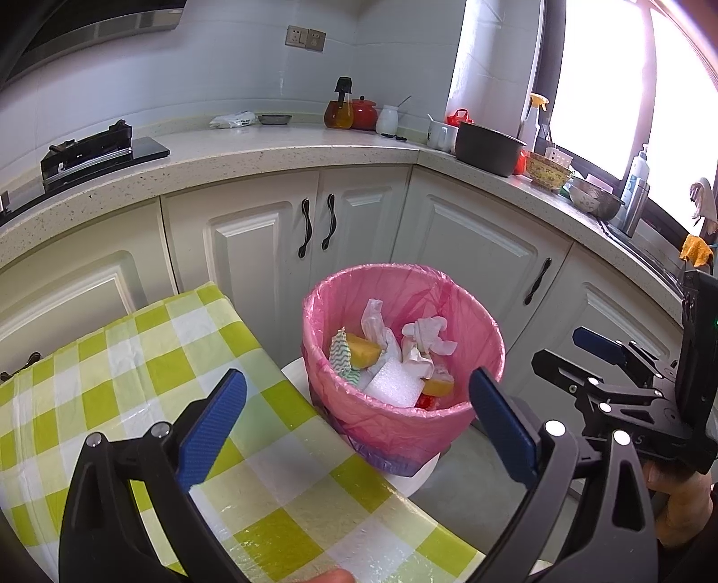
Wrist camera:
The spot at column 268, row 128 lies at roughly 623 millimeters from the camera.
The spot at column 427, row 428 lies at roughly 223 millimeters from the camera.
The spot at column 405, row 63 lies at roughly 728 millimeters from the camera.
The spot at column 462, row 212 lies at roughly 631 millimeters from the camera.
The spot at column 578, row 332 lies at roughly 196 millimeters from the camera.
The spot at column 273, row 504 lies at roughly 187 millimeters from the camera.
